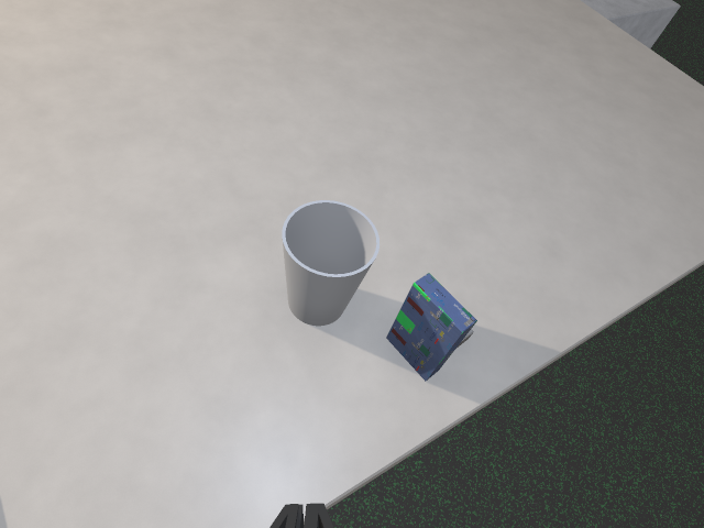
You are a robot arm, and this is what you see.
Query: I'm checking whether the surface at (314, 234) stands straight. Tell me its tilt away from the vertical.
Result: 7°
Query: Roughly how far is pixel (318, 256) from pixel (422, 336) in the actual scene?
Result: 5.5 in
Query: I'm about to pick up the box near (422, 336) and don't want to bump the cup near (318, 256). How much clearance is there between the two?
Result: 1.6 in
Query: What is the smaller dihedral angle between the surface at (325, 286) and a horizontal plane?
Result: 83°
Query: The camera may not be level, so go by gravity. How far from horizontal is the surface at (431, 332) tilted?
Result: 90°
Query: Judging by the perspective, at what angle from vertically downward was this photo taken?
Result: 38°
